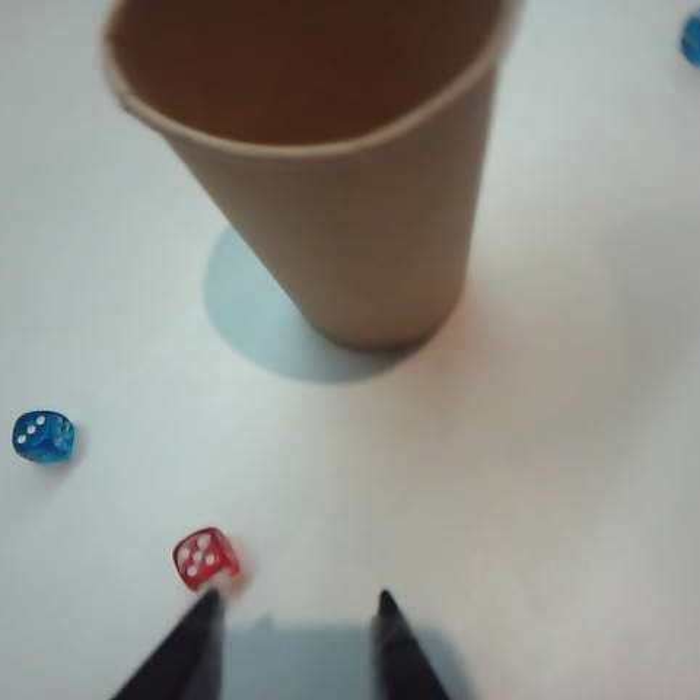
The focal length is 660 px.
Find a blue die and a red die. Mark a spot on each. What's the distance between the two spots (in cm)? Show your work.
Blue die: at (43, 433), depth ≈ 18.1 cm
Red die: at (204, 553), depth ≈ 16.1 cm
Difference in the image plane ≈ 5.5 cm
Depth difference = 18.1 − 16.1 = 2.0 cm
Distance = √(difference in the image plane² + depth difference²) = √(5.5² + 2.0²) = 5.9 cm
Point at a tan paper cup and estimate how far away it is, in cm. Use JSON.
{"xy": [327, 120], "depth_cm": 17.6}
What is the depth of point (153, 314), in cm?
20.8
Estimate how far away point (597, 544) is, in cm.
16.0
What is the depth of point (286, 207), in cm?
11.9
